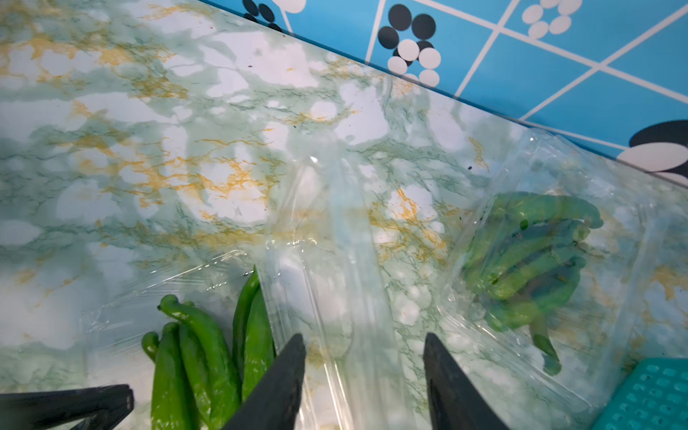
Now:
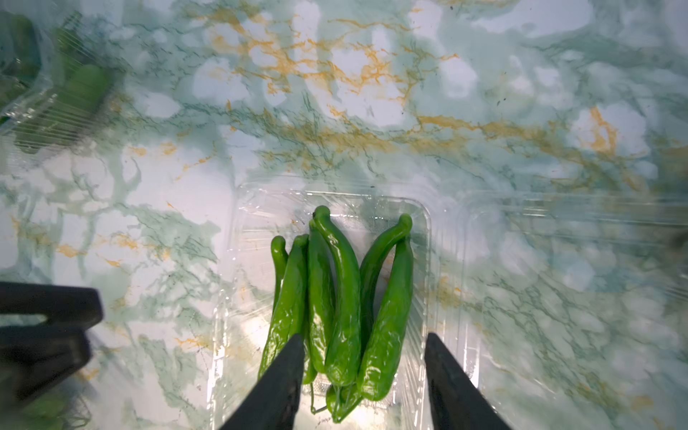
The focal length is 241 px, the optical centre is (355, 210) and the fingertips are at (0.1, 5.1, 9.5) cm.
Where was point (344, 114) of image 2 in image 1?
[215, 217]
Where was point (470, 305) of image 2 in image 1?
[336, 359]
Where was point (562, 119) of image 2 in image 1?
[381, 200]
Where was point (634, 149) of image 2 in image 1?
[428, 214]
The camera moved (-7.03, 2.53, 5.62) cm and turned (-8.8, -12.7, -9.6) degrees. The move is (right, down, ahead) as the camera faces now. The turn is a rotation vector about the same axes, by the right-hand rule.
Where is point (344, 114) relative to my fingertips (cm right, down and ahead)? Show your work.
In image 1: (215, 217)
Lens distortion: small
With the camera's turn undone = (215, 217) rotated by (8.8, 12.7, 9.6) degrees = (281, 164)
Shift in x = 281 - 344 = -63 px
Pixels from centre = 281 - 355 = -74 px
Depth = (focal length * move right - pixels from centre * move ahead) / shift = (241 * (-7.03) - (-74) * 5.62) / (-63) = (-1694.23 - (-415.88)) / (-63) = -1278.35 / (-63) = 20.3 cm
Right of the camera ≈ -0.9 cm
Down from the camera ≈ -7.6 cm
From the fingertips = (right, down, depth) - fingertips = (-0.9, -7.6, 20.3) - (0.1, 5.1, 9.5) = (-1.0, -12.7, 10.8) cm
Is that point where the fingertips would close? no
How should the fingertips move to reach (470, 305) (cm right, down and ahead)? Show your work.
In image 1: (336, 359)
Lens distortion: small
With the camera's turn undone = (336, 359) rotated by (8.8, 12.7, 9.6) degrees = (369, 311)
Shift in x = 369 - 470 = -101 px
Pixels from centre = 369 - 355 = 14 px
Depth = (focal length * move right - pixels from centre * move ahead) / shift = (241 * (-7.03) - 14 * 5.62) / (-101) = (-1694.23 - 78.68) / (-101) = -1772.91 / (-101) = 17.6 cm
Right of the camera ≈ 8.3 cm
Down from the camera ≈ 6.4 cm
From the fingertips = (right, down, depth) - fingertips = (8.3, 6.4, 17.6) - (0.1, 5.1, 9.5) = (8.2, 1.3, 8.1) cm
Is that point where the fingertips would close? no
